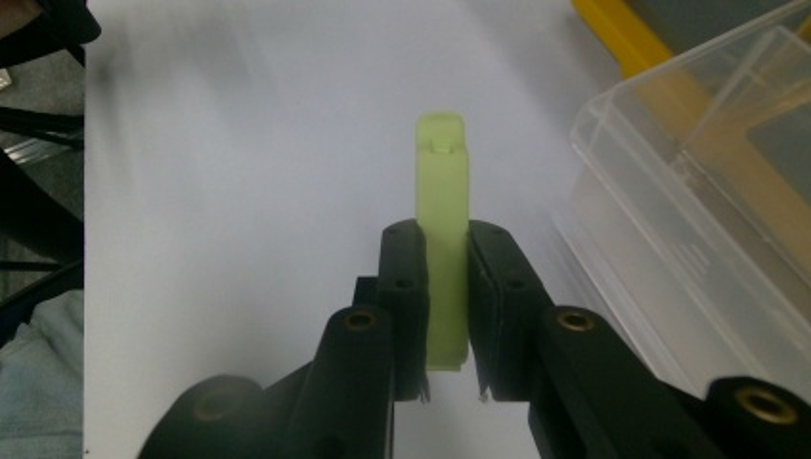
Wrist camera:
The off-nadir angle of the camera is 25 degrees.
